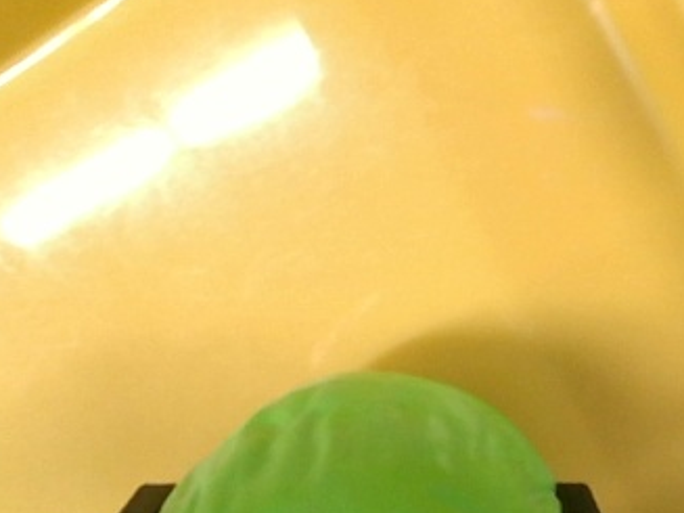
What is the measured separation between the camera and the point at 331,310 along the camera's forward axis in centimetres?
16.9

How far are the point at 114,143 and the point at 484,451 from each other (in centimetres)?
10.2

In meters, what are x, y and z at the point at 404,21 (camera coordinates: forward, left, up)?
(0.151, -0.012, 0.044)

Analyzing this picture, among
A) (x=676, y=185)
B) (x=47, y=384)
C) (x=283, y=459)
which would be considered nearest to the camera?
(x=283, y=459)

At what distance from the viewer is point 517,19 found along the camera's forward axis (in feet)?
0.47

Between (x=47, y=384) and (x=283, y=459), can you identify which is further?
(x=47, y=384)

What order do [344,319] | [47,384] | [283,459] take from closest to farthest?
[283,459] → [344,319] → [47,384]

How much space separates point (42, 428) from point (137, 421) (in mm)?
23

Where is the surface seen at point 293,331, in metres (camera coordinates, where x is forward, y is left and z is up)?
(0.172, 0.010, -0.016)

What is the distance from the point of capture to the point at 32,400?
194 mm

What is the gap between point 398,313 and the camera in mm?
164

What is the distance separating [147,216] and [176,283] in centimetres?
1.6

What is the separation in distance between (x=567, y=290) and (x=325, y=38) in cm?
6.7

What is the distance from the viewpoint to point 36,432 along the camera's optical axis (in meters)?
0.20

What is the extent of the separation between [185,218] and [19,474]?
7.8cm

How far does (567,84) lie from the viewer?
14.5 cm

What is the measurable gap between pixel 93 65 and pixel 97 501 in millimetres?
100

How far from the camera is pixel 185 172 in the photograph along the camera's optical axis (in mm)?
171

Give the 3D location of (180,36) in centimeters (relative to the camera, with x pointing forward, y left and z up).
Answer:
(16.4, 3.2, 4.4)

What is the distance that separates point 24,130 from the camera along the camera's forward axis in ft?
0.59

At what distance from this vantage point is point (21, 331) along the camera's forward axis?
0.19m

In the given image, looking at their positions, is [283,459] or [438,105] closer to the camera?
[283,459]

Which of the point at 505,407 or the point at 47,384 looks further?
the point at 47,384
